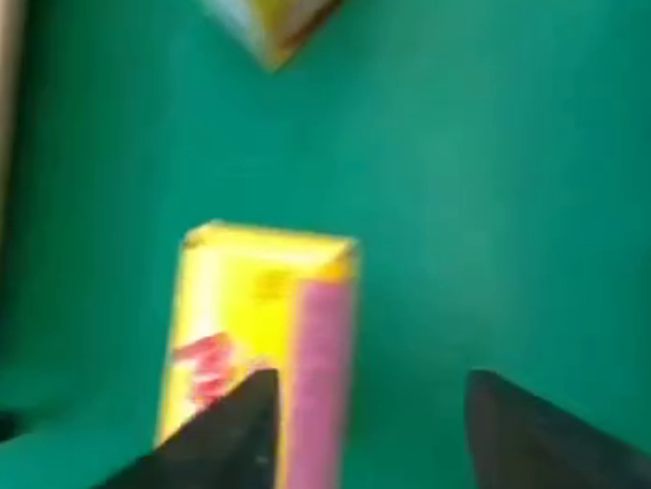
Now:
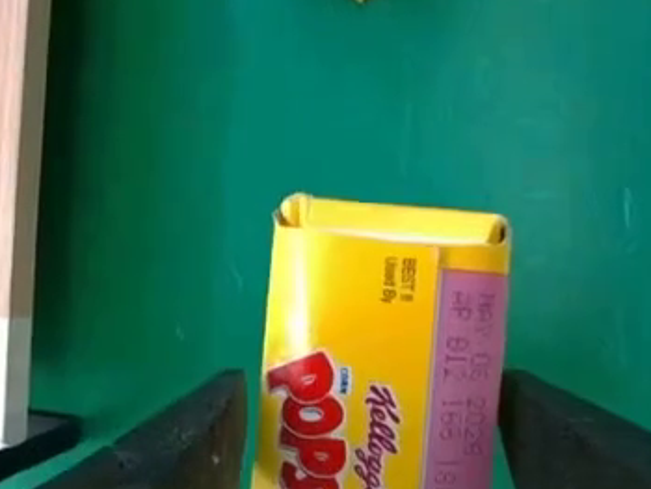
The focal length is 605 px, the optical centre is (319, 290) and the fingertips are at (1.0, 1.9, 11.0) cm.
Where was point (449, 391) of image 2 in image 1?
[307, 362]
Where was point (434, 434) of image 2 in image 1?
[296, 391]
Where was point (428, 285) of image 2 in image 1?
[291, 289]
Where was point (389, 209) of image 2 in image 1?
[275, 235]
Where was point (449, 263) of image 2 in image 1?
[306, 274]
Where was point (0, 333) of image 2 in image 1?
out of view
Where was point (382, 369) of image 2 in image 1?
[258, 346]
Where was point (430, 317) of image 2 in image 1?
[293, 311]
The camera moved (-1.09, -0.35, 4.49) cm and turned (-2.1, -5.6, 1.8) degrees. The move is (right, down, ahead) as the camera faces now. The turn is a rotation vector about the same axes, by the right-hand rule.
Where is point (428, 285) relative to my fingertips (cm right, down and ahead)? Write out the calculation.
Same point in image 1: (291, 289)
Lens distortion: small
With the camera's turn undone = (291, 289) rotated by (2.1, 5.6, -1.8) degrees = (350, 267)
Disparity in x = 350 - 428 = -78 px
Pixels from centre = 350 - 319 = 31 px
Depth = (focal length * move right - pixels from centre * move ahead) / disparity = (605 * (-1.09) - 31 * 4.49) / (-78) = (-659.45 - 139.19) / (-78) = -798.64 / (-78) = 10.2 cm
Right of the camera = (x - centre x) * depth / focal length = (428 - 319) * 10.2 / 605 = 1.8 cm
Down from the camera = (y - centre y) * depth / focal length = (285 - 290) * 10.2 / 605 = -0.1 cm
Offset = (right, down, depth) - fingertips = (1.8, -0.1, 10.2) - (1.0, 1.9, 11.0) = (0.8, -2.0, -0.8) cm
Between the fingers? no
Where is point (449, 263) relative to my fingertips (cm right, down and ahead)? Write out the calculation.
Same point in image 1: (306, 274)
Lens distortion: small
With the camera's turn undone = (306, 274) rotated by (2.1, 5.6, -1.8) degrees = (364, 251)
Disparity in x = 364 - 449 = -85 px
Pixels from centre = 364 - 319 = 45 px
Depth = (focal length * move right - pixels from centre * move ahead) / disparity = (605 * (-1.09) - 45 * 4.49) / (-85) = (-659.45 - 202.05) / (-85) = -861.5 / (-85) = 10.1 cm
Right of the camera = (x - centre x) * depth / focal length = (449 - 319) * 10.1 / 605 = 2.2 cm
Down from the camera = (y - centre y) * depth / focal length = (263 - 290) * 10.1 / 605 = -0.5 cm
Offset = (right, down, depth) - fingertips = (2.2, -0.5, 10.1) - (1.0, 1.9, 11.0) = (1.2, -2.4, -0.9) cm
Between the fingers? no
